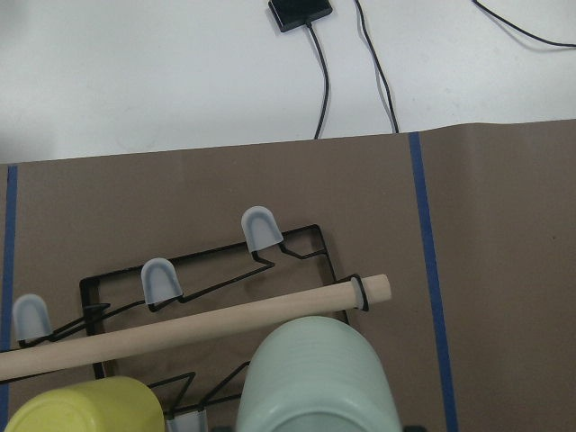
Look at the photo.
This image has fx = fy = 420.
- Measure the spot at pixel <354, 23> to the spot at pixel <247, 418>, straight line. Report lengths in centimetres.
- About 53.5 centimeters
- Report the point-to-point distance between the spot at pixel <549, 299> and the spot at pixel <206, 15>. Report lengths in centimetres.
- About 52.5 centimeters
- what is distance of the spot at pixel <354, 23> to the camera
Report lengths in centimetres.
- About 55.6 centimeters
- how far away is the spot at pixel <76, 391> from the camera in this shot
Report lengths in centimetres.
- About 23.5 centimeters
